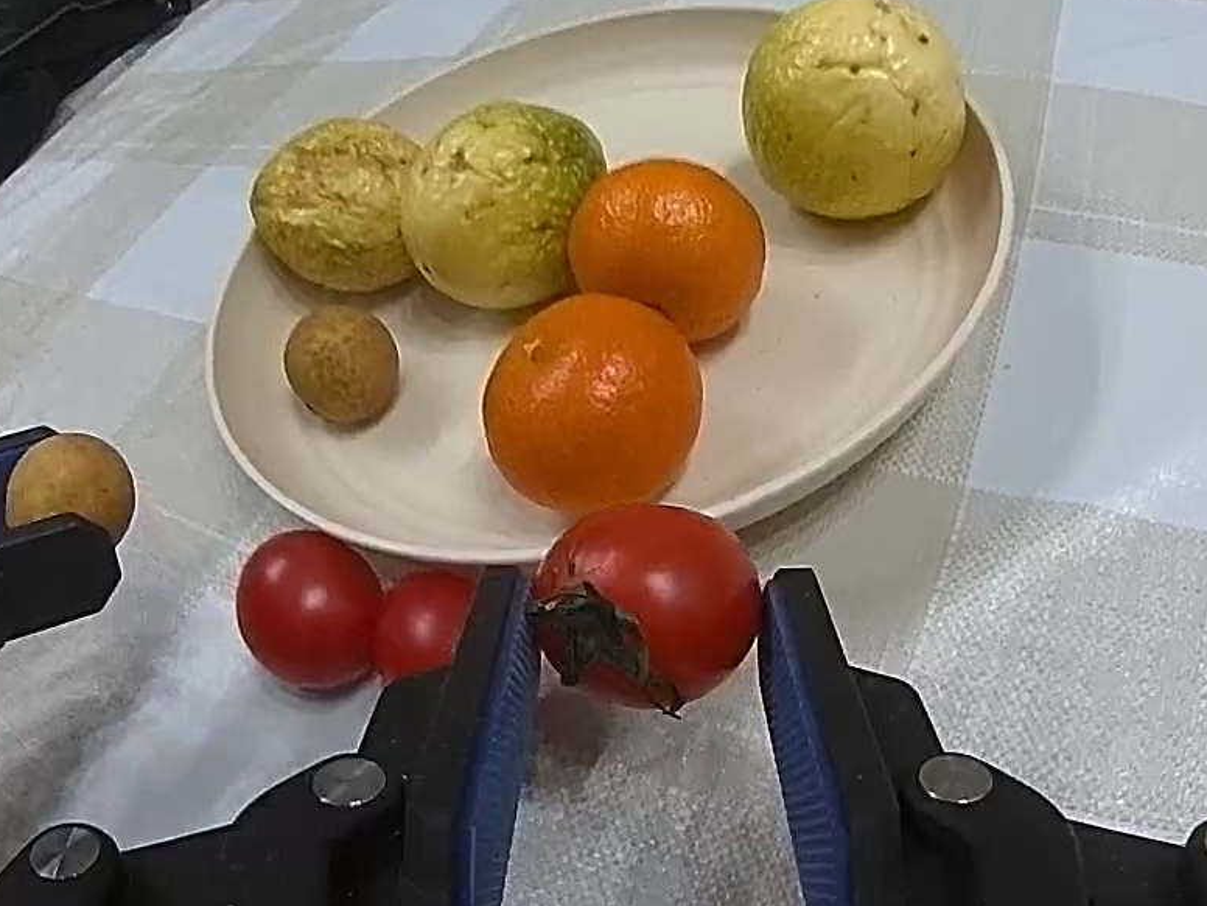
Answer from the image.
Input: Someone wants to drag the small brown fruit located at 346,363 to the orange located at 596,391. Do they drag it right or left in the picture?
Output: right
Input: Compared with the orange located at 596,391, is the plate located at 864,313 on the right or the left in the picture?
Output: right
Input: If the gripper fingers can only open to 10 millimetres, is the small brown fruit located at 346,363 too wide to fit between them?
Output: yes
